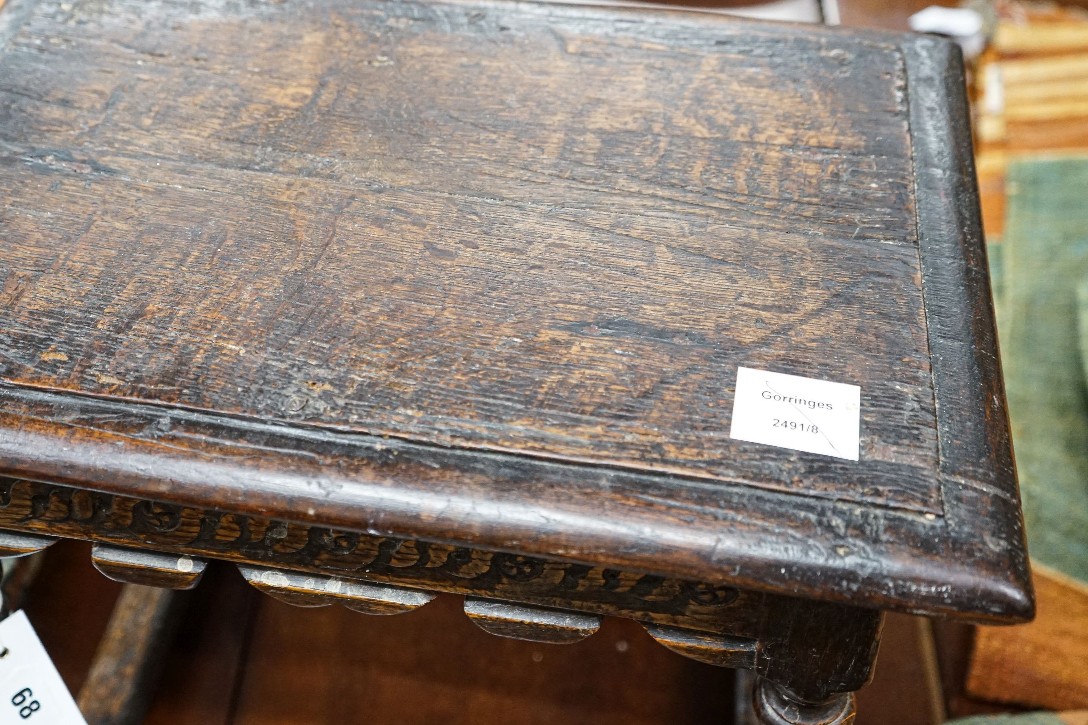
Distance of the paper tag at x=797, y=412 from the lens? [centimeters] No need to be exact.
Estimated at 66 centimeters.
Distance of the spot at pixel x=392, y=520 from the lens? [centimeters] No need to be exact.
Estimated at 65 centimeters.
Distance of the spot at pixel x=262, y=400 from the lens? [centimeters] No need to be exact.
Estimated at 67 centimeters.
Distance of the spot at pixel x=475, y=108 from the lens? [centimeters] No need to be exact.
Estimated at 80 centimeters.
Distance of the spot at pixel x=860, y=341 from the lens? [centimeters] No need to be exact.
Estimated at 69 centimeters.
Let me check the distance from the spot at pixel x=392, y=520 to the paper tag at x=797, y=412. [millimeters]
approx 166 millimeters
